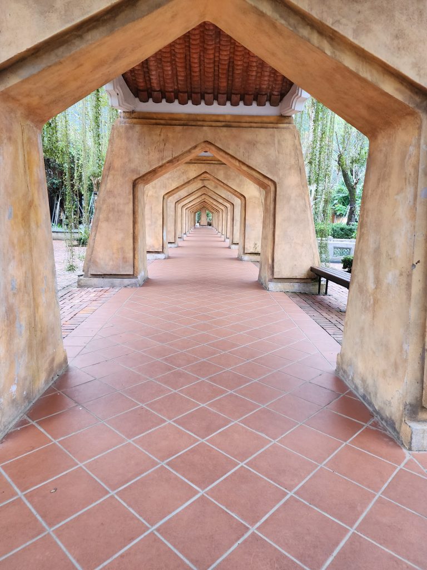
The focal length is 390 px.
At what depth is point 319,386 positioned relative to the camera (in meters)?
3.64

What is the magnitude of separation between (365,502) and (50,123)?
28.3ft

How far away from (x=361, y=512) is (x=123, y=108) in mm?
7824

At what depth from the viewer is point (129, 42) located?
9.92ft

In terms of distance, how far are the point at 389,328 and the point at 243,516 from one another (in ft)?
5.51

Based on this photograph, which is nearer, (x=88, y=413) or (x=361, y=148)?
(x=88, y=413)

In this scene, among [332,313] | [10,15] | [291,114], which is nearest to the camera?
[10,15]

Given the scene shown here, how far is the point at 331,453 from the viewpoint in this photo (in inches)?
102

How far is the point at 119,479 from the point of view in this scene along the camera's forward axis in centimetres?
228

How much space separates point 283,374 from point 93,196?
53.6 ft

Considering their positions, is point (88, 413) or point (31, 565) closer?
point (31, 565)

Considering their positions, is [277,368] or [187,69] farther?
[187,69]

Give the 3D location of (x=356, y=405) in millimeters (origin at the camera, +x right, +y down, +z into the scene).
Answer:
(1197, 1010, 3273)

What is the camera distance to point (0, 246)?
2596mm

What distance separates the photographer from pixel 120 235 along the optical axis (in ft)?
27.1

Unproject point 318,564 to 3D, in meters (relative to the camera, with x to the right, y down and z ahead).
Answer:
(0.47, 1.25, 1.74)

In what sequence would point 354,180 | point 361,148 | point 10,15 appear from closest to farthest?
1. point 10,15
2. point 361,148
3. point 354,180

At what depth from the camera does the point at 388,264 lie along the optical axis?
2912 millimetres

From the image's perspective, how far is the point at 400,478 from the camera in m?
2.35

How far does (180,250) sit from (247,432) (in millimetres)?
13976

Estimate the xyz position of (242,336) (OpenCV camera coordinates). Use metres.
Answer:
(0.38, 0.68, 5.13)

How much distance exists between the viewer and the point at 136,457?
249 cm

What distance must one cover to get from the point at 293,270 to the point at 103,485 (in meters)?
6.80
